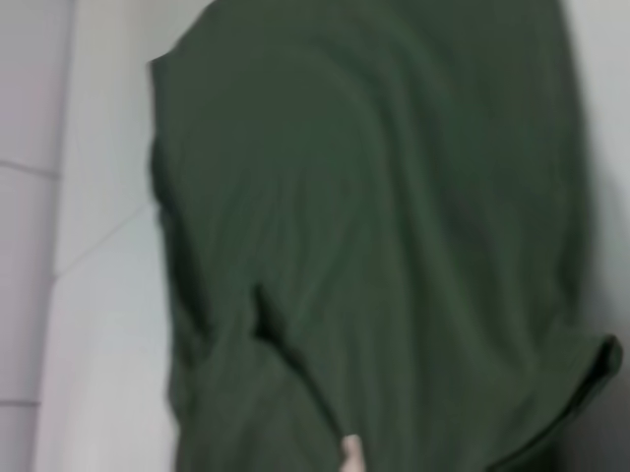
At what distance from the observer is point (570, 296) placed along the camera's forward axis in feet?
0.948

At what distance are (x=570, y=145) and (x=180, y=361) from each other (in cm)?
39.3

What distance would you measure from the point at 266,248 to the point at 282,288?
0.150ft

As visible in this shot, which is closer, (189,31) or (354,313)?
(354,313)

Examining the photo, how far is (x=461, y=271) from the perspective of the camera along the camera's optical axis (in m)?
0.336

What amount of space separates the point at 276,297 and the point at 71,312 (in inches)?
21.43

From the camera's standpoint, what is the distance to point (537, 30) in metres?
0.337

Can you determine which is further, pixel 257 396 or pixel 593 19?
pixel 257 396

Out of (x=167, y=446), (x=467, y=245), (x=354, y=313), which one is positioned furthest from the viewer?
(x=167, y=446)

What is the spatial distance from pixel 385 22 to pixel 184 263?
0.307 m

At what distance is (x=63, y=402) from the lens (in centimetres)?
85.3

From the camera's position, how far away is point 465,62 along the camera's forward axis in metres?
0.369

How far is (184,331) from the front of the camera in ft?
1.848

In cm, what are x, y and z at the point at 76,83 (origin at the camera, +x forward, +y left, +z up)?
(109.7, 44.4, 28.4)

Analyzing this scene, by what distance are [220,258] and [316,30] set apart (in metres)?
0.220

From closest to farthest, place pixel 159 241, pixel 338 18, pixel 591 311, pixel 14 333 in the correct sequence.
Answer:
pixel 591 311, pixel 338 18, pixel 159 241, pixel 14 333

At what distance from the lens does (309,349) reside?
43.1 centimetres

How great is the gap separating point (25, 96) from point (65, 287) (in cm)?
38.9

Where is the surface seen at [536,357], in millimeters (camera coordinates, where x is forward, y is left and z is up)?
(294, -106, -58)

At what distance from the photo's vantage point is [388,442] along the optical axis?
13.93 inches

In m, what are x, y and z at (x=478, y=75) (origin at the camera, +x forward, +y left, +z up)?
(0.358, -0.094, 0.098)

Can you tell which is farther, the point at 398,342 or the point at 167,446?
the point at 167,446

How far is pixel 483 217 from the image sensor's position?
333 millimetres
